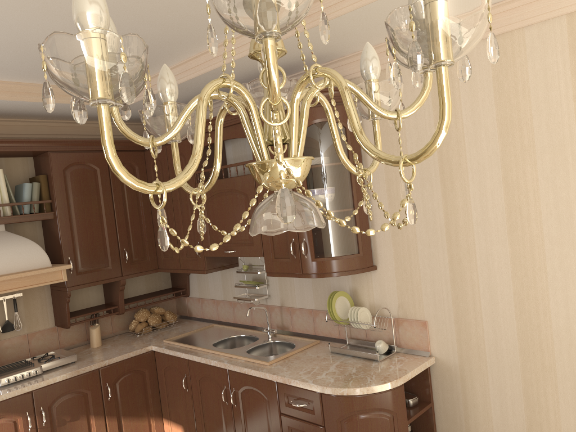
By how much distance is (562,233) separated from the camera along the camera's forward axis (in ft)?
7.05

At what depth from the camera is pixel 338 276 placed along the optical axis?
2.75 metres

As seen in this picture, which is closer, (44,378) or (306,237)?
(306,237)

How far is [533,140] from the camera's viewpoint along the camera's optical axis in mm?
2188

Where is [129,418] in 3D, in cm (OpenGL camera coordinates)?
(-105, -135, -332)

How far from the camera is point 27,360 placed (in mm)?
3205

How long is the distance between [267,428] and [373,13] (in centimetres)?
216

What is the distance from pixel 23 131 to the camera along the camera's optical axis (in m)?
3.49

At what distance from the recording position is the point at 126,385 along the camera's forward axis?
131 inches

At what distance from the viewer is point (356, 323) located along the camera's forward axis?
8.88 feet

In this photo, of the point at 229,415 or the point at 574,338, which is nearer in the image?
the point at 574,338

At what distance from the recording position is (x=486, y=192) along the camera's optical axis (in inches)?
92.7

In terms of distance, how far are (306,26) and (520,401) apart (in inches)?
78.9

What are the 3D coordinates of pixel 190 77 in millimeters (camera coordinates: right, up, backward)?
(-566, 803, -2891)

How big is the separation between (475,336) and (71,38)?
8.01 feet

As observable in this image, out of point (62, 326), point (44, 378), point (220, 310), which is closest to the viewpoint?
point (44, 378)

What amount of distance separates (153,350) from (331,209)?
169cm

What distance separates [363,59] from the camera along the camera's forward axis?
0.80 meters

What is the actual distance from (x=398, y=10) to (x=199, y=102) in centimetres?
23

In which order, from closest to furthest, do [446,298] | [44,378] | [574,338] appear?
1. [574,338]
2. [446,298]
3. [44,378]

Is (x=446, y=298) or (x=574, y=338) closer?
(x=574, y=338)

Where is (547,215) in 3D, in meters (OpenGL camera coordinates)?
(1.14, 0.00, -2.18)

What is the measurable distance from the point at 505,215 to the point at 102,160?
8.87ft
